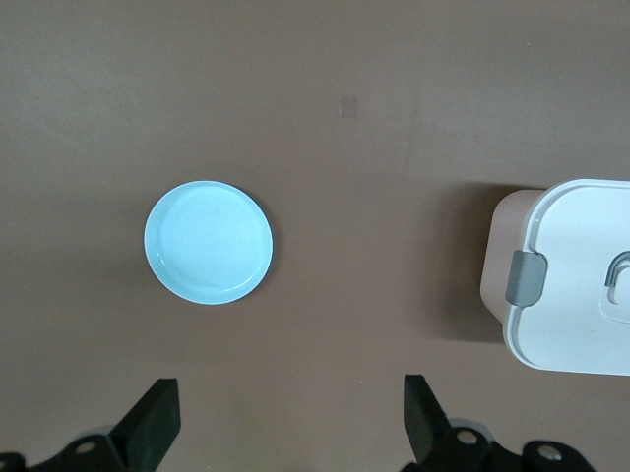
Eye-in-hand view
1. With the gripper opened to 0.4 m, will the blue plate at (209, 242) fit between the fingers? Return JSON.
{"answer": true}
